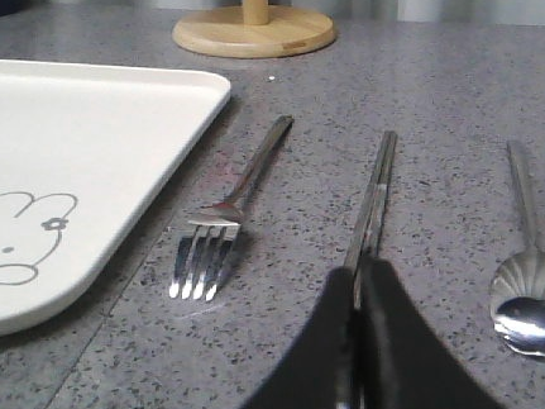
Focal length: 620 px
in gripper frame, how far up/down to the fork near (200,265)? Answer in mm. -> Down: 72 mm
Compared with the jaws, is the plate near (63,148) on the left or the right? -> Left
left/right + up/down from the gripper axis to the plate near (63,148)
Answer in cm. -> Left: 17 cm / down: 6 cm
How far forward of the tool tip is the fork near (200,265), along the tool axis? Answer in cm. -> 13 cm
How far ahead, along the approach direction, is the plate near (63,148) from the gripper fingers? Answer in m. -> 0.24 m
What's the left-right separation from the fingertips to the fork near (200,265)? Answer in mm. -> Left: 67 mm
